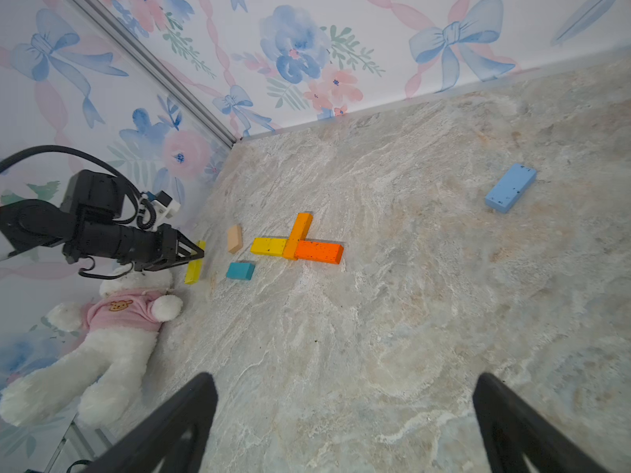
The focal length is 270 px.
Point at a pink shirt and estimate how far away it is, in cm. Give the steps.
Pixel: (123, 309)
Opposite edges: (122, 291), (122, 326)
Size in the image = 326 - 291 = 35 px
True size ≈ 6.8 cm
Distance = focal length * true size / size in the image = 270 * 6.8 / 35 = 52.5 cm
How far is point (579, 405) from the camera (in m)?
0.243
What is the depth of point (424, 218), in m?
0.403
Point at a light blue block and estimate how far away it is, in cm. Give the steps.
Pixel: (502, 198)
Opposite edges: (493, 207), (528, 167)
Size in the image = sqrt((528 - 493)^2 + (207 - 167)^2) = 53 px
True size ≈ 6.8 cm
Distance = focal length * true size / size in the image = 270 * 6.8 / 53 = 34.6 cm
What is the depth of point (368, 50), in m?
0.496
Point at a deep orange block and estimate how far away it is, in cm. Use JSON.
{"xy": [320, 252], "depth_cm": 44.7}
